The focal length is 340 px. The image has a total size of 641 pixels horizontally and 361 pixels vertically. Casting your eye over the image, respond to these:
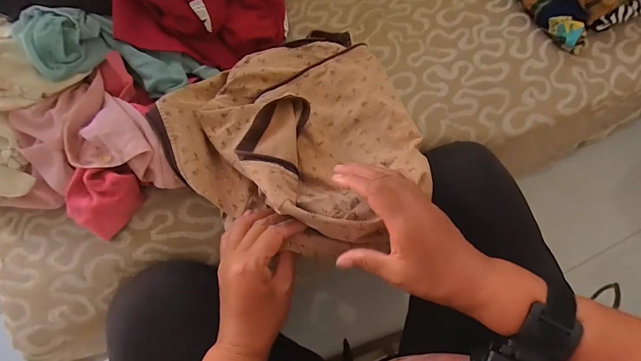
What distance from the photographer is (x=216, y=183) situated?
41.0 centimetres

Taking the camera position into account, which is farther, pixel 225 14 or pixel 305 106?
pixel 225 14

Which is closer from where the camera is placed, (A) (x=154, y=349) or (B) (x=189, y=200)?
(A) (x=154, y=349)

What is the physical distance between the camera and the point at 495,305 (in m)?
0.273

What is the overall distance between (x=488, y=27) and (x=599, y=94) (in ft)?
0.635

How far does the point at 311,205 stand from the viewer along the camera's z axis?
0.337 metres

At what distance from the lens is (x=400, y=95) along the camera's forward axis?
0.473m

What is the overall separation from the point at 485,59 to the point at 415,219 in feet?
1.124

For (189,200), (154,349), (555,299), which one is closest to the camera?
(555,299)

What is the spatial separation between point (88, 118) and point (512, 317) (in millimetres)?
486

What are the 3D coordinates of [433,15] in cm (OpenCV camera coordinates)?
(17.9, -26.2, 53.4)

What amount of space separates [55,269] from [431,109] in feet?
1.760

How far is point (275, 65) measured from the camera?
0.451 metres

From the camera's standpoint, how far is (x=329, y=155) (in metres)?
0.434

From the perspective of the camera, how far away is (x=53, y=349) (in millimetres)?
441

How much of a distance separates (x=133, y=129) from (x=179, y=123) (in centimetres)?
5.1

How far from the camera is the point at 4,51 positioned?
1.217 feet

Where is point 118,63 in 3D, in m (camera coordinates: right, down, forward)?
(-0.246, -0.142, 0.409)

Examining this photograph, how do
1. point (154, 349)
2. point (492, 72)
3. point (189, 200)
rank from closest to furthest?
point (154, 349) → point (189, 200) → point (492, 72)

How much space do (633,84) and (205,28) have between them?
2.108 feet

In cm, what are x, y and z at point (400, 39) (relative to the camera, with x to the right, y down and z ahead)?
(12.2, -21.6, 51.5)

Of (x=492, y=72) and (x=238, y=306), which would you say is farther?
(x=492, y=72)

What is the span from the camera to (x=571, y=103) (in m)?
0.499
